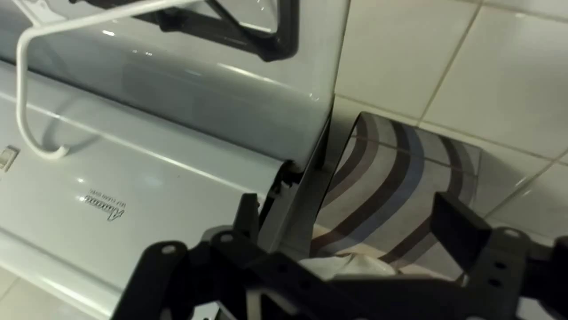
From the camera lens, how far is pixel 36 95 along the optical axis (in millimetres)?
300

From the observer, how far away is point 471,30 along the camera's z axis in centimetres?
21.8

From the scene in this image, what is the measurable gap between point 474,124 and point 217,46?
0.259m

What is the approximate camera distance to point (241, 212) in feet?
0.439

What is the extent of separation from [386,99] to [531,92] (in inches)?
4.14

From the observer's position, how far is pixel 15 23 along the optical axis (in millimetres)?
492

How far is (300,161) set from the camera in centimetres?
33.9

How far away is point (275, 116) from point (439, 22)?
8.00 inches

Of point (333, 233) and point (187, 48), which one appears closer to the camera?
point (333, 233)

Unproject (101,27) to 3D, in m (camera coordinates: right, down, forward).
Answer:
(-0.232, -0.169, 0.410)

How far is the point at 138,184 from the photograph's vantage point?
0.265 m

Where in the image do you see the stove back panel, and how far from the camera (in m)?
(133, 178), 0.267 m

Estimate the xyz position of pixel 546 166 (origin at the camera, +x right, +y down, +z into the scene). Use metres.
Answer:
(0.221, 0.004, 0.276)

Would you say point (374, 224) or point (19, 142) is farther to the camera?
point (19, 142)

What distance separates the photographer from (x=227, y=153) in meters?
0.268

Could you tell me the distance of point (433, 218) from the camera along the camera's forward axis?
0.159m

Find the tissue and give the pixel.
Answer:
(350, 266)

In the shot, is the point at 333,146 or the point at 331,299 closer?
the point at 331,299

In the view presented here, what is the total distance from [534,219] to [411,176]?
16.8 cm
